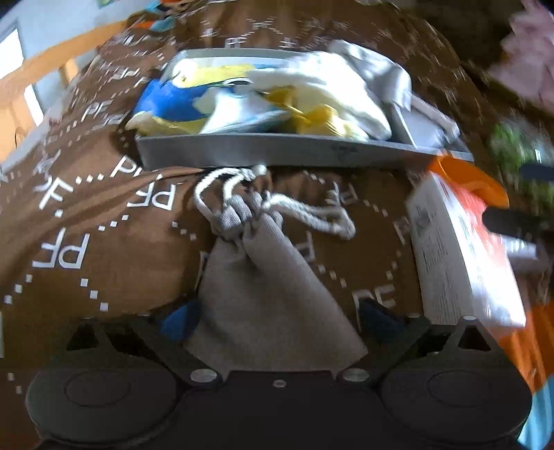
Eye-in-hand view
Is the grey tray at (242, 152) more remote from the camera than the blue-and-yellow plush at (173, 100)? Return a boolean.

False

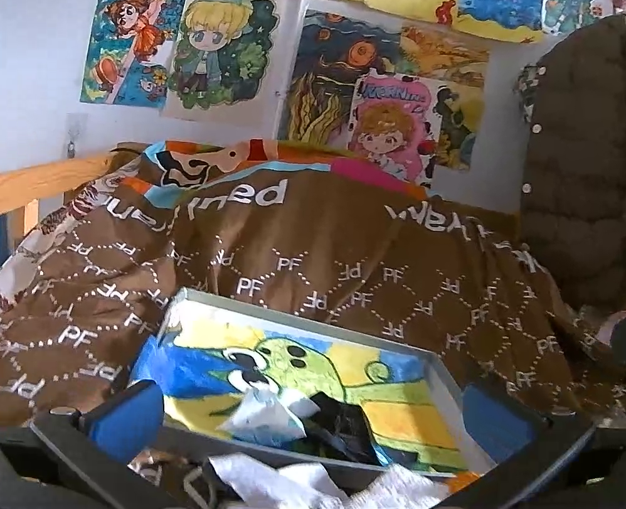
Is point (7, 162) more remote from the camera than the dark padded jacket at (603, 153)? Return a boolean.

True

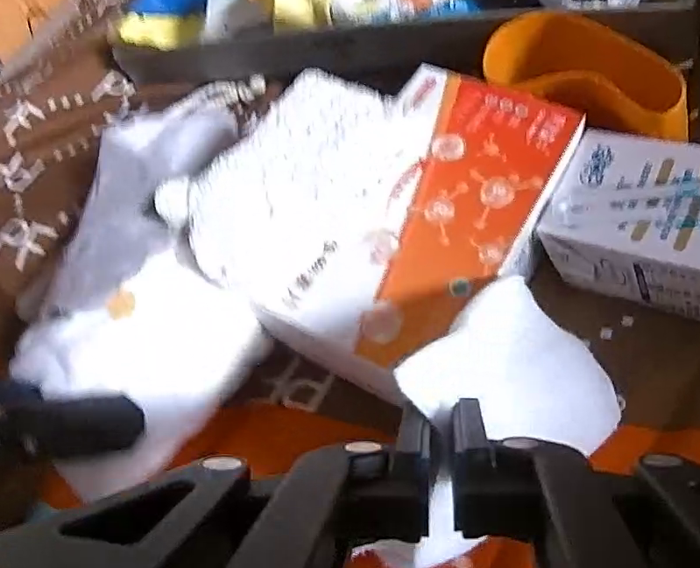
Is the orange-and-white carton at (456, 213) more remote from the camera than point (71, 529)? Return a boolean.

True

